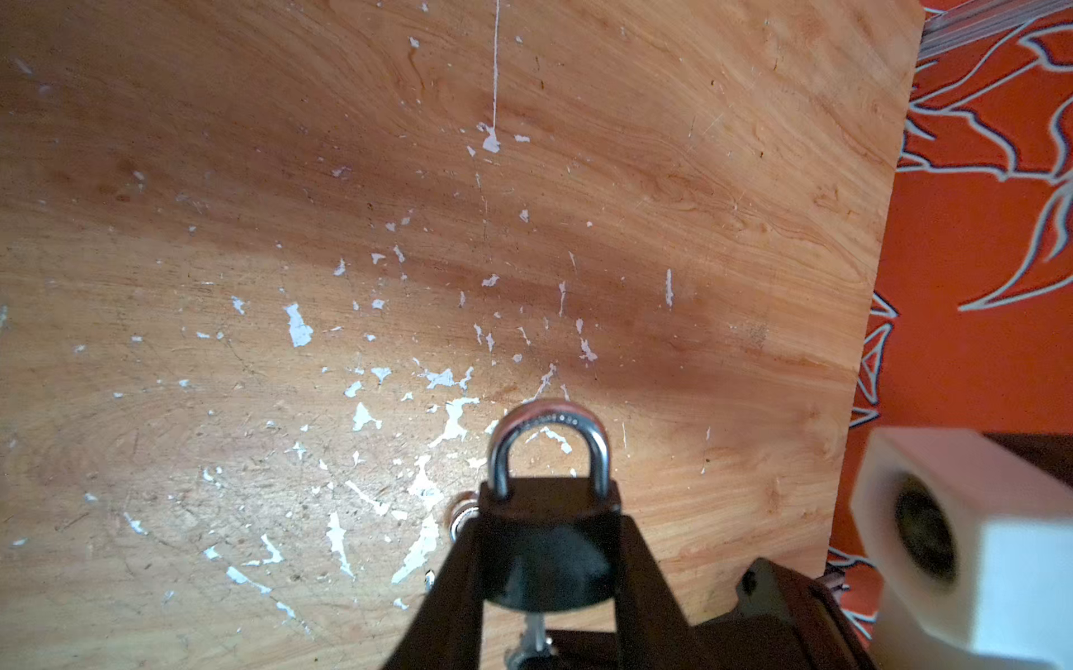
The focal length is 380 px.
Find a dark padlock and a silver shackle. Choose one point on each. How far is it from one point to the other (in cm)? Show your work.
Dark padlock: at (549, 520), depth ≈ 8.1 cm
Silver shackle: at (527, 412), depth ≈ 8.7 cm
Gap across the image ≈ 2.1 cm
Depth gap = 8.7 - 8.1 = 0.6 cm
Straight-line distance = √(gap across the image² + depth gap²) = √(2.1² + 0.6²) = 2.2 cm
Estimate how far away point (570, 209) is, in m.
0.254
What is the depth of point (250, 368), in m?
0.177
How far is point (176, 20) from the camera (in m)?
0.153
